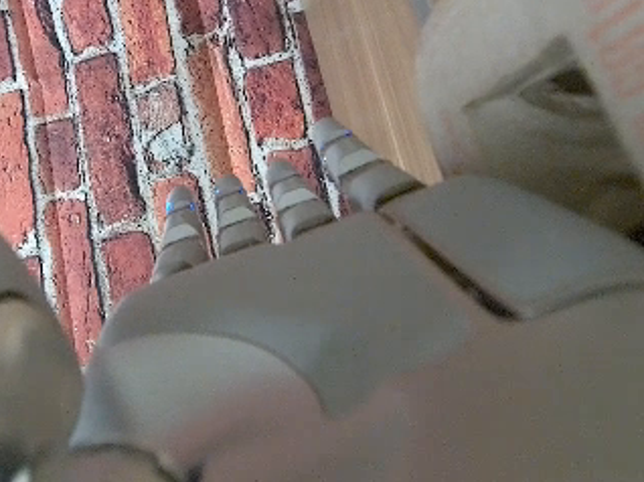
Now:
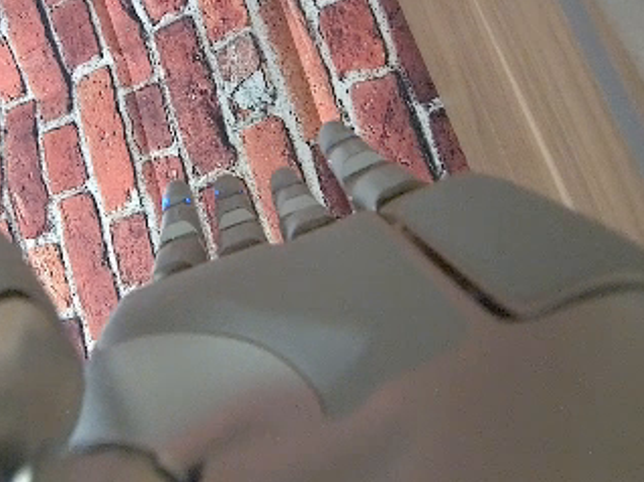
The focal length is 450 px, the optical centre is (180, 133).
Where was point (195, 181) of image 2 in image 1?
[99, 230]
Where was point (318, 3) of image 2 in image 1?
[246, 63]
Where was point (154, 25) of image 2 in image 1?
[76, 56]
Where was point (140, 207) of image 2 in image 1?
[36, 251]
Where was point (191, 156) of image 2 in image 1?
[97, 203]
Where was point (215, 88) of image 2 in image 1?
[132, 134]
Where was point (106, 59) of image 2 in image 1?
[19, 83]
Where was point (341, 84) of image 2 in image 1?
[258, 149]
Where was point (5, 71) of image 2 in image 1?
out of view
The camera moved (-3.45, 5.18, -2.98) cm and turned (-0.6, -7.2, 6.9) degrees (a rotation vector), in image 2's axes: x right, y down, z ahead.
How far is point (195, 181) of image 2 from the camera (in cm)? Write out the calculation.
Same point in image 1: (99, 230)
Lens distortion: small, but non-square pixels can throw off triangulation
Estimated depth ~ 57.9 cm
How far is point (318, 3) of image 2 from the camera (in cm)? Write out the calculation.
Same point in image 1: (246, 63)
Lens distortion: small, but non-square pixels can throw off triangulation
Estimated depth ~ 55.2 cm
